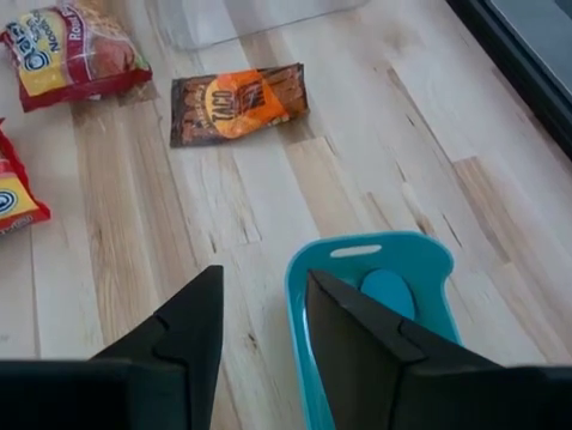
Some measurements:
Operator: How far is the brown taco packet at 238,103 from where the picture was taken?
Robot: around 35 cm
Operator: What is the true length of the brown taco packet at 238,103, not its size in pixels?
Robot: around 12 cm
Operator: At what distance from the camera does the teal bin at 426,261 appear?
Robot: around 25 cm
